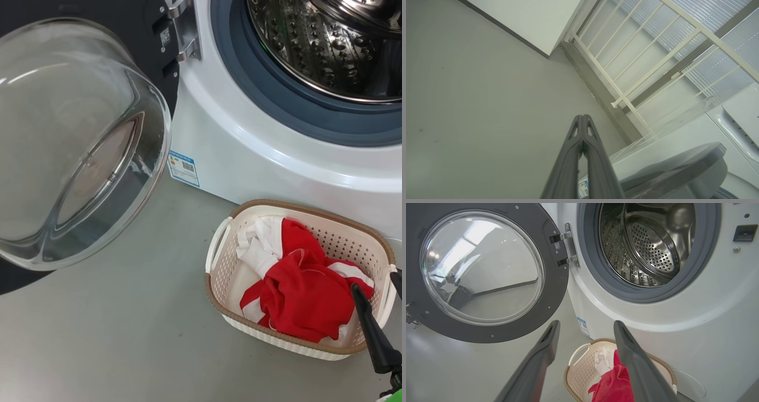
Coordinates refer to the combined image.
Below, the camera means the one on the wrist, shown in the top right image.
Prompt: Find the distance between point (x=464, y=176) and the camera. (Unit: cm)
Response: Maybe 50.0 cm.

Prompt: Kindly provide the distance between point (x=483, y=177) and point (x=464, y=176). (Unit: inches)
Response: About 2.6 in.

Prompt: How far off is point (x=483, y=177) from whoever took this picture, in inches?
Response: The depth is 21.2 in.

